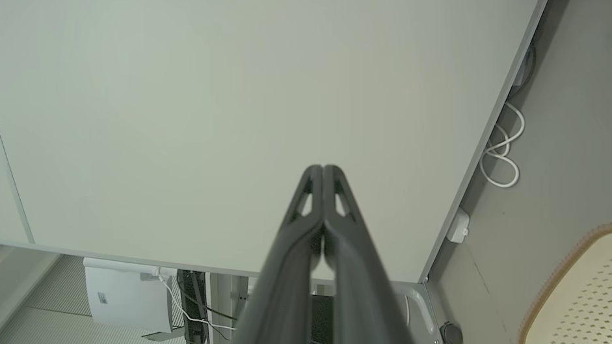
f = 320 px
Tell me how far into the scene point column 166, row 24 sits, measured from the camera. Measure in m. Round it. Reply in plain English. From the viewpoint of this photo, point column 166, row 24 is 0.63 metres away.
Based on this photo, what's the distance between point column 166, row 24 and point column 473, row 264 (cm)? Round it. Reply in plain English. Going straight from point column 166, row 24 to point column 473, row 264 covers 93 centimetres.
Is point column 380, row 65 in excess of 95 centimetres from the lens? nope
